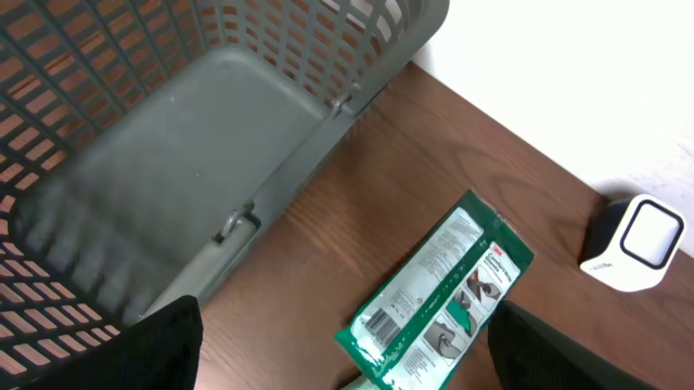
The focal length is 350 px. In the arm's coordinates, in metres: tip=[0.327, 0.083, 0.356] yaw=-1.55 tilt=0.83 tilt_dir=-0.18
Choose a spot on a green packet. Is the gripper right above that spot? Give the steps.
Green packet: pixel (408, 336)
Going straight down, the gripper lands at: (285, 324)
Error right in the image ≈ 0.146 m
Error up in the image ≈ -0.013 m
Image right, in the arm's axes = (cos(yaw), sin(yaw)) = (cos(-1.55), sin(-1.55)) = (0.021, -1.000)
Image up, in the arm's axes = (-sin(yaw), cos(yaw)) = (1.000, 0.021)
Move = error right × image right + error up × image up = 0.146 × (0.021, -1.000) + (-0.013) × (1.000, 0.021) = (-0.010, -0.146) m
New position = tip + move = (0.327, 0.083) + (-0.010, -0.146) = (0.317, -0.063) m
Length of the move = √((-0.010)² + (-0.146)²) = 0.146 m
Lined up (within 0.02 m)? 0.146 ≥ 0.02, so no
